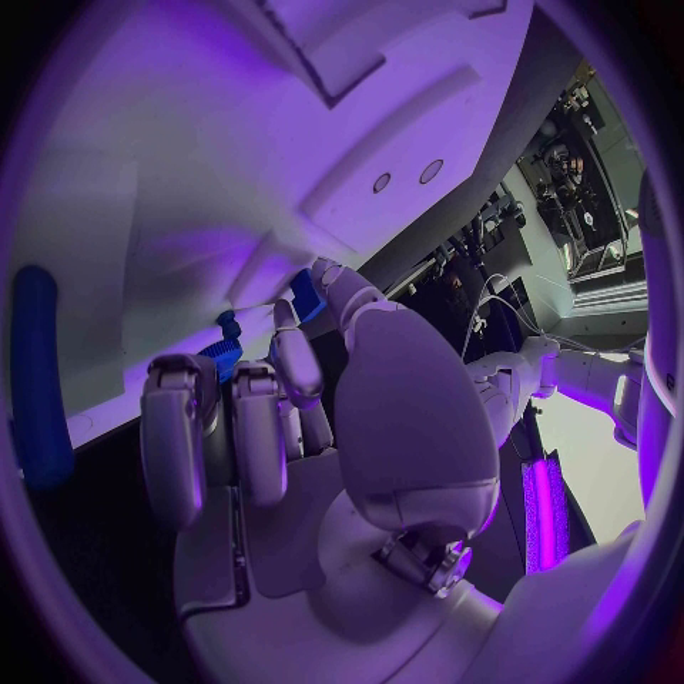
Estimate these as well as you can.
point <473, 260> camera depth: 612 millimetres
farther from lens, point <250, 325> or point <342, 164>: Point <250, 325>
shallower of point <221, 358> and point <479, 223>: Point <221, 358>
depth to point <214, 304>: 107 millimetres
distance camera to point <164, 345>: 97 millimetres
